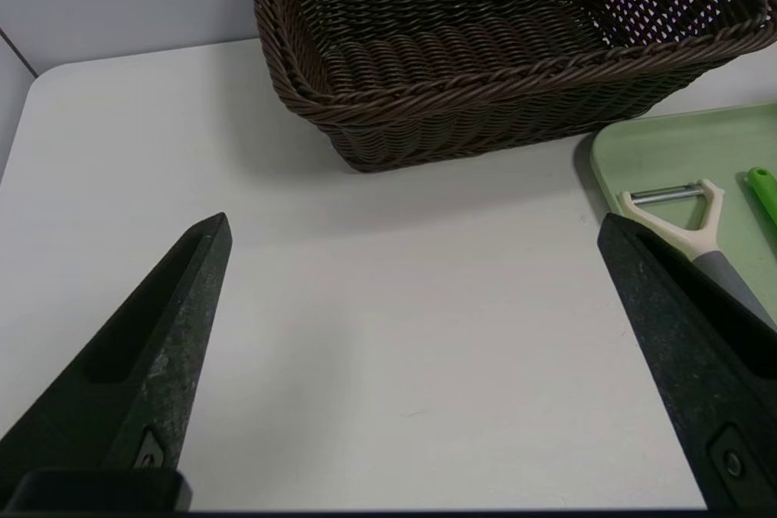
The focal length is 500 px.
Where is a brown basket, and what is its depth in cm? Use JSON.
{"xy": [441, 64], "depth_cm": 39.4}
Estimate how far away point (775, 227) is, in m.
0.316
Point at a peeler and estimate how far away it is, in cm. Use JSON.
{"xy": [697, 242], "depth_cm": 29.8}
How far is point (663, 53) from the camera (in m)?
0.265
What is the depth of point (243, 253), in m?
0.328
